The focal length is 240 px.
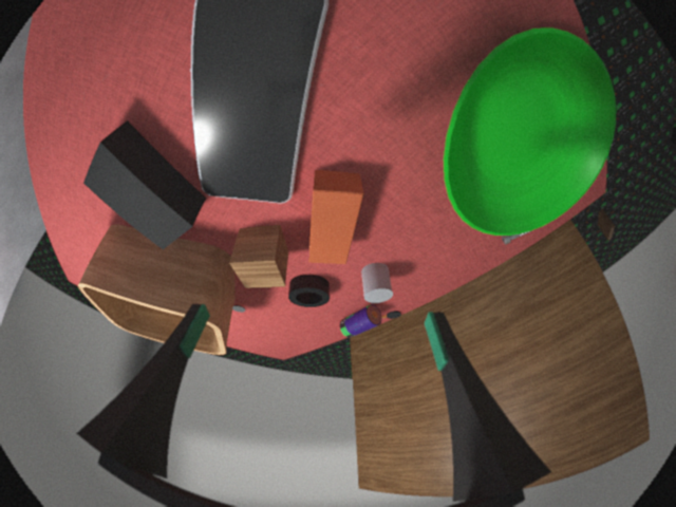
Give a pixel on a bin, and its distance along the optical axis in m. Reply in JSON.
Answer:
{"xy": [161, 285], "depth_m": 0.183}

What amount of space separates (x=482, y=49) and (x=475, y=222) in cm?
13.1

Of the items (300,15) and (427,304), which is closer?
(300,15)

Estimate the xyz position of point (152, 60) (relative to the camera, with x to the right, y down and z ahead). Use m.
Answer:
(-0.120, -0.125, 0.087)

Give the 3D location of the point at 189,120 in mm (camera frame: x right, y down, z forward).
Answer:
(-104, -93, 128)

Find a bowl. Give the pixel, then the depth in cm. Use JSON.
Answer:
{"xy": [528, 132], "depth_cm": 13.3}

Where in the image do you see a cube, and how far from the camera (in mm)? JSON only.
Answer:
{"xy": [260, 257], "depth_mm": 192}

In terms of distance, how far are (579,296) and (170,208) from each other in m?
0.68

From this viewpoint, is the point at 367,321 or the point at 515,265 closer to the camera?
the point at 367,321

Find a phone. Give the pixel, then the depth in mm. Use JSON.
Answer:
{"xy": [251, 93], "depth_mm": 115}

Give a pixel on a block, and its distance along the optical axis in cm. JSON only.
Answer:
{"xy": [334, 216], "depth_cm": 17.4}

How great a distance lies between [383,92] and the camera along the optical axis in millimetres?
126

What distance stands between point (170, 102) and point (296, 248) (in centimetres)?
17.7

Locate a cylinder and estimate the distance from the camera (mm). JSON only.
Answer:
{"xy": [376, 282], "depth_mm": 251}

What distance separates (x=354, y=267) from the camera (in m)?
0.27

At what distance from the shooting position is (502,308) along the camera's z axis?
47.5 cm

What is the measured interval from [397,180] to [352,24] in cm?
12.0

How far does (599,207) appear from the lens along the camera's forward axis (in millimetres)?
1193

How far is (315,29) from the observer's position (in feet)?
0.29

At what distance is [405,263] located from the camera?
270 mm

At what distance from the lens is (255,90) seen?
11.4 cm

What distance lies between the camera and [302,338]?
46.2cm

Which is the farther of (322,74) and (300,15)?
(322,74)
